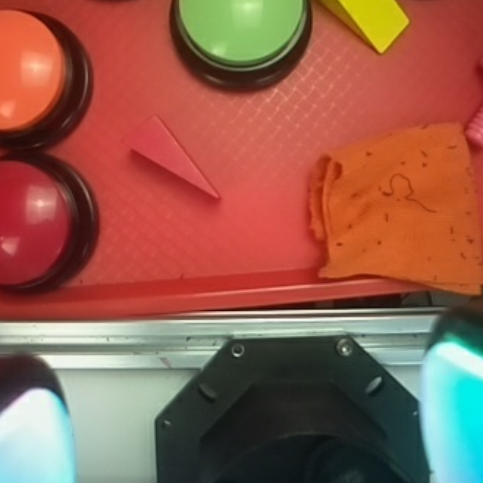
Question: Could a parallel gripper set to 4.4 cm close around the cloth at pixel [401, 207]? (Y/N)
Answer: N

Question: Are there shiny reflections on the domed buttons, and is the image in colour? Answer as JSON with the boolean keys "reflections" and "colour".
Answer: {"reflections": true, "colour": true}

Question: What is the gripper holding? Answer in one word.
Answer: Nothing

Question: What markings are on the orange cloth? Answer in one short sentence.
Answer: It has a dark squiggly line and scattered small dark specks on it.

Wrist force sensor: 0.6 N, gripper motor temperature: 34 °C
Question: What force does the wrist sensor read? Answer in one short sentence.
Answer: The wrist force sensor reads 0.6 N.

